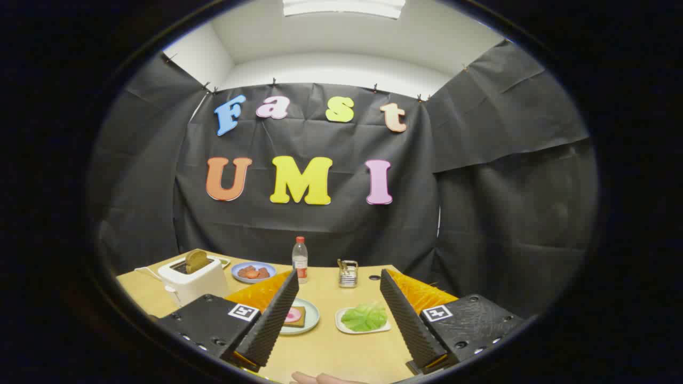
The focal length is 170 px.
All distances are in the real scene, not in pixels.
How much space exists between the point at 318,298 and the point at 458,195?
3.192 ft

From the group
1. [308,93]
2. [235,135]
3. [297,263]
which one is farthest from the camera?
[308,93]

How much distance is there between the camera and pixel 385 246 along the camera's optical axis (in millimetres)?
1059

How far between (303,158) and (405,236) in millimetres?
866

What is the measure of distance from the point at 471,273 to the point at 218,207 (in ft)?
5.103

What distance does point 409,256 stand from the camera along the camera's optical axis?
103.5cm

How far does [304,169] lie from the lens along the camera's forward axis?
1006 mm

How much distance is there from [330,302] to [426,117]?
1500 mm

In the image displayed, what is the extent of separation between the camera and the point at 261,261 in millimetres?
889

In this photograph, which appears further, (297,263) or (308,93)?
(308,93)

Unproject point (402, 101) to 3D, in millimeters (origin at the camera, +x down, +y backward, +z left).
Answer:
(-874, -1147, -456)

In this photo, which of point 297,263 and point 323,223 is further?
point 323,223

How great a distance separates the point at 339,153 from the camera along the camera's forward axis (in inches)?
41.47

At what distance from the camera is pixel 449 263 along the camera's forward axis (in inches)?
33.46

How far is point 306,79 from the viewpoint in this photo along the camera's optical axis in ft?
3.381

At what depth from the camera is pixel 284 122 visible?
990 millimetres

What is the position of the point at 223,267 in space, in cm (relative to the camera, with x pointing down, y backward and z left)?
(39.0, -57.7, 57.6)

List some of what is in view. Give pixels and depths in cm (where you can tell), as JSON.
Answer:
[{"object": "pale round plate", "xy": [312, 319], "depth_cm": 35.3}, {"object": "small metal holder", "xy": [348, 273], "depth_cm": 63.7}, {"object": "brown bread slice", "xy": [196, 261]}, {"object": "white toaster", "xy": [193, 281]}, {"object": "clear bottle", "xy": [301, 260]}, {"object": "small white tray", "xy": [342, 325]}]
